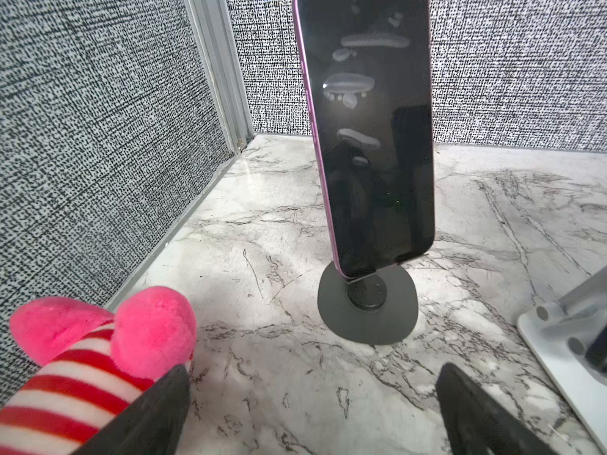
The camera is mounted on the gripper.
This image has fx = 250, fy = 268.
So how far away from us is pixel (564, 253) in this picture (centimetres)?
22 centimetres.
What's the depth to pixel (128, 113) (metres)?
0.30 metres.
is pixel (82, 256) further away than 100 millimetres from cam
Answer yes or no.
Yes.
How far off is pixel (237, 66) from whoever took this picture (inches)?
17 inches.
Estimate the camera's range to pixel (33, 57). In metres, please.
0.22 metres.
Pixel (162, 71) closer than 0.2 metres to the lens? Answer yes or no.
No.
